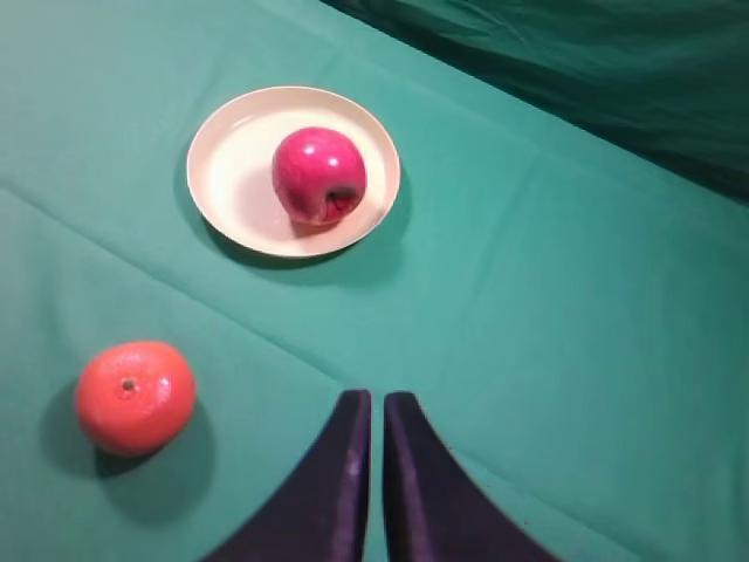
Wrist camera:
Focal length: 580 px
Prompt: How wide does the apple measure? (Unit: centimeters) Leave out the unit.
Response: 7.3

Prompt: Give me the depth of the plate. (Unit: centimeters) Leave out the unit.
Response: 52.3

